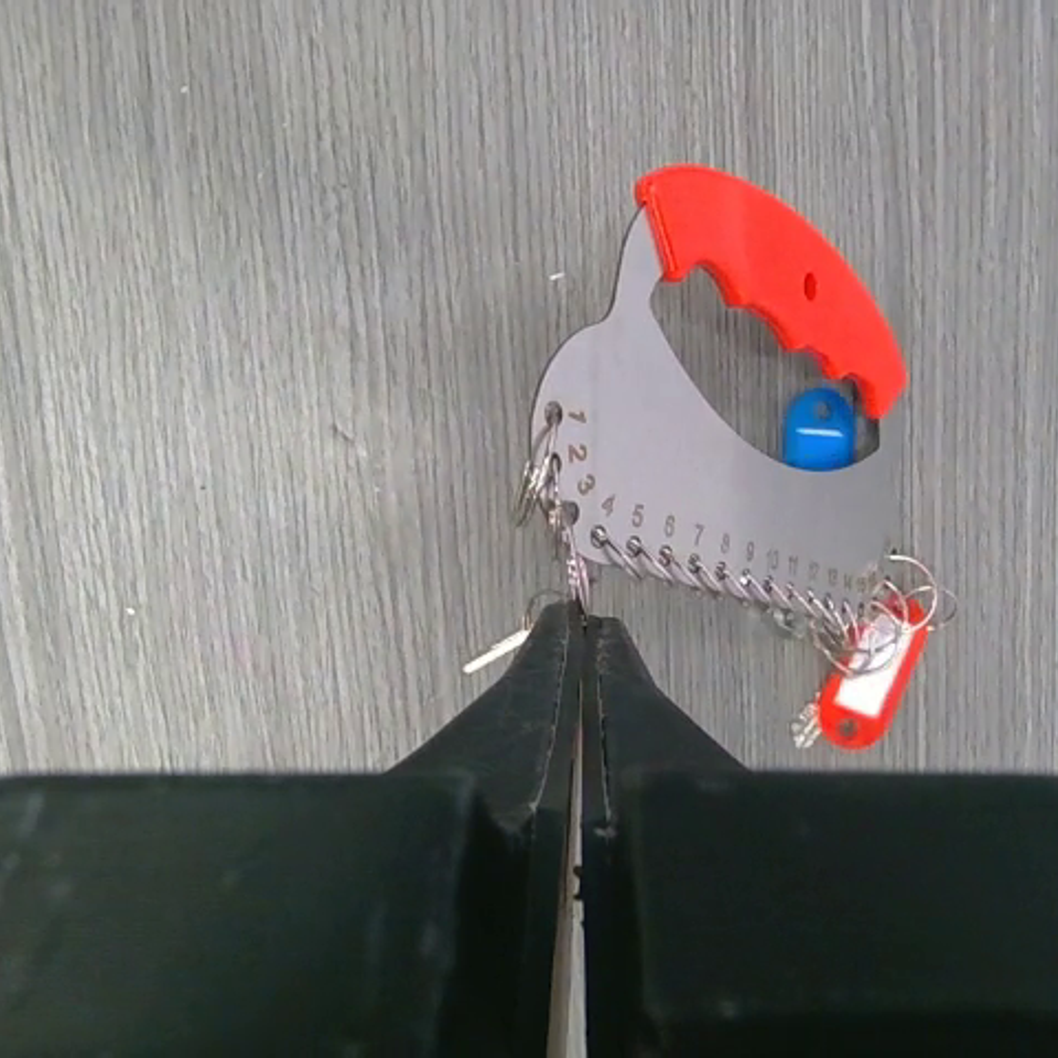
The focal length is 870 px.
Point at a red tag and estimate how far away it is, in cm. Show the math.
Position in the image: (854, 706)
Edges: (838, 743), (910, 599)
Span in the image = sqrt((910 - 838)^2 + (743 - 599)^2) = 161 px
Physical span ≈ 4.8 cm
Depth = focal length * physical span / span in the image = 870 * 4.8 / 161 = 25.9 cm
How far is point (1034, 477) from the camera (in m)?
0.256
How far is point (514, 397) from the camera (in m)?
0.233
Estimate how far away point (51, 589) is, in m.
0.224
